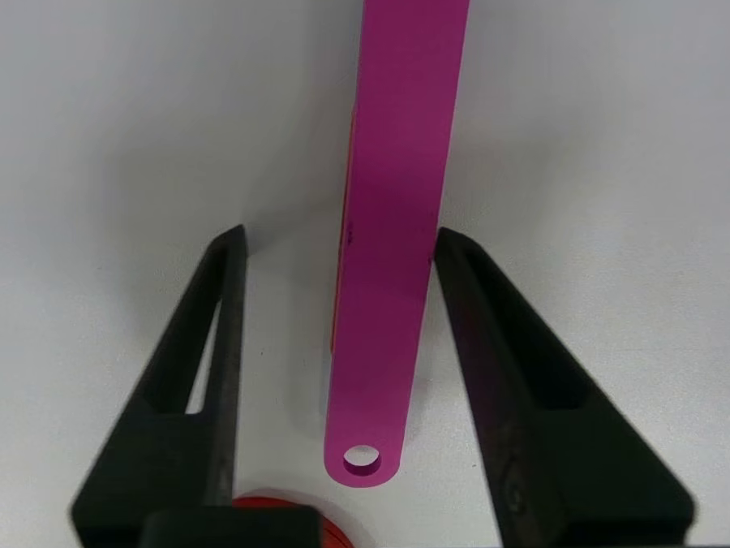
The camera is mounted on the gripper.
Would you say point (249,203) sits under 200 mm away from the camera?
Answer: Yes
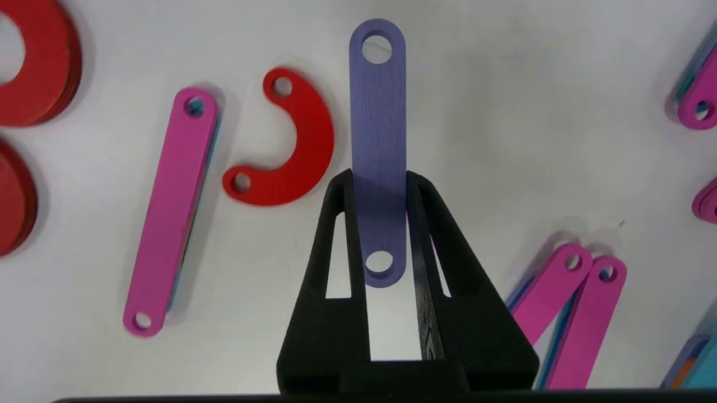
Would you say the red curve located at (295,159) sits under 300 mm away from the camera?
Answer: Yes
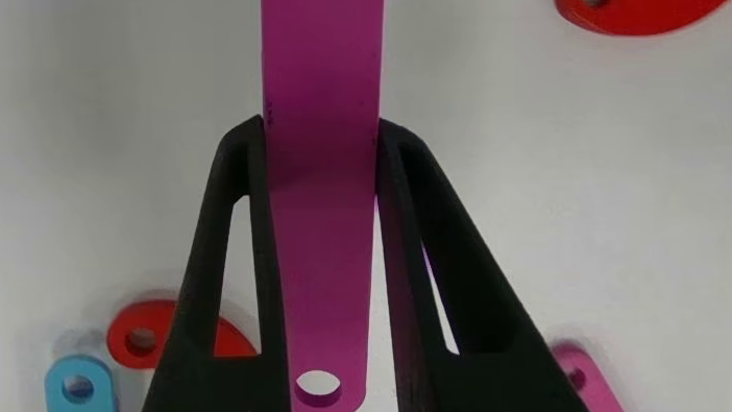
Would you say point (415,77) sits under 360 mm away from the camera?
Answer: Yes
